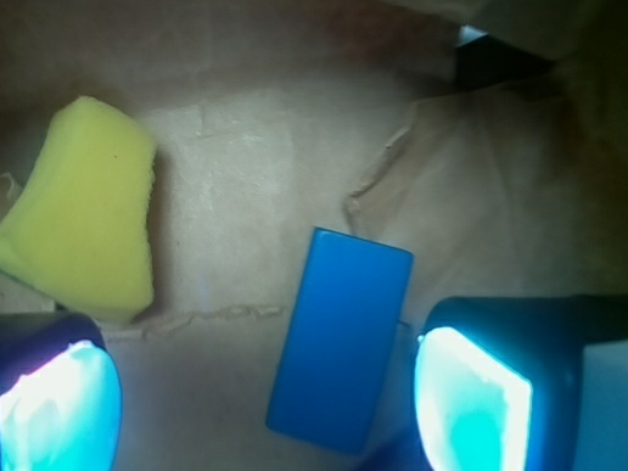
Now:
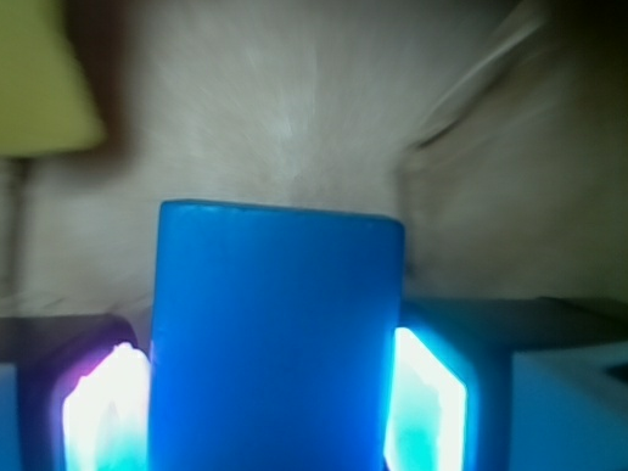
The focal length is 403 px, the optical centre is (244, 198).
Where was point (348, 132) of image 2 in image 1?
[310, 189]
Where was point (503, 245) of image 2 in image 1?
[418, 261]
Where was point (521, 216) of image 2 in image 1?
[429, 240]
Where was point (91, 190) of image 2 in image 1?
hidden
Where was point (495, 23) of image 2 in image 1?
[403, 114]
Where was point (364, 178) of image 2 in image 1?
[323, 220]
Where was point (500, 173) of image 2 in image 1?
[413, 212]
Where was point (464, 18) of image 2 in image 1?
[382, 111]
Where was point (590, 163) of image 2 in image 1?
[472, 203]
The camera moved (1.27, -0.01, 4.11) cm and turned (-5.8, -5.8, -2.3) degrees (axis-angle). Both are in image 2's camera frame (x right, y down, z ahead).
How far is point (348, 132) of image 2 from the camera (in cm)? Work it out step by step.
Match in image 1: (310, 189)
Lens distortion: small
With the camera's turn undone = (310, 189) rotated by (5.8, 5.8, 2.3) degrees = (355, 151)
Disparity in y = 151 - 132 = 19 px
Pixels from centre = 151 - 198 = -47 px
Depth = (focal length * move down - pixels from centre * move ahead) / disparity = (403 * (-0.01) - (-47) * 4.11) / 19 = (-4.03 - (-193.17)) / 19 = 189.14 / 19 = 10.0 cm
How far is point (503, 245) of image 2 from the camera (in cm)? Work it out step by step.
Match in image 1: (418, 261)
Lens distortion: too large to triangulate
Depth by eye ≈ 9.1 cm
